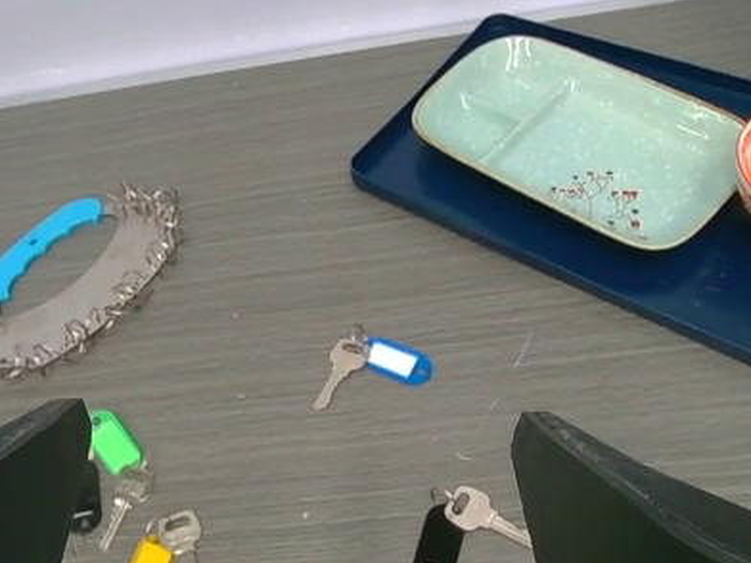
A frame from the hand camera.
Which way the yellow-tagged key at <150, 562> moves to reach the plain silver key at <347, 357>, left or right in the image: right.
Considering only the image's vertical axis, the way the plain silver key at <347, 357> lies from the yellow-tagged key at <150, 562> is up.
